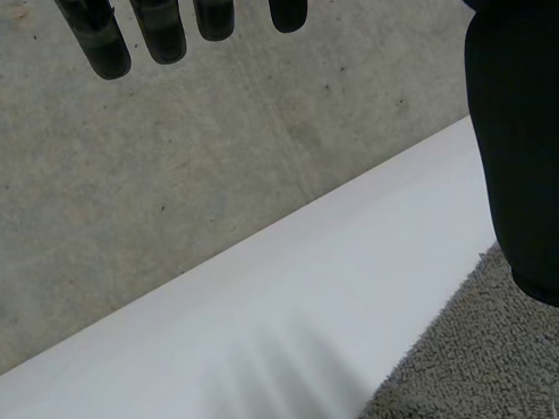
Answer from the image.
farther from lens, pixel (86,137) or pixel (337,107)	pixel (337,107)
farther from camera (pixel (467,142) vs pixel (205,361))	pixel (467,142)
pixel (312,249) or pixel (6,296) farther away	pixel (6,296)
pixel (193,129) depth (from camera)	25.6 inches
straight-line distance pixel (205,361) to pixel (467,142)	18.4 inches
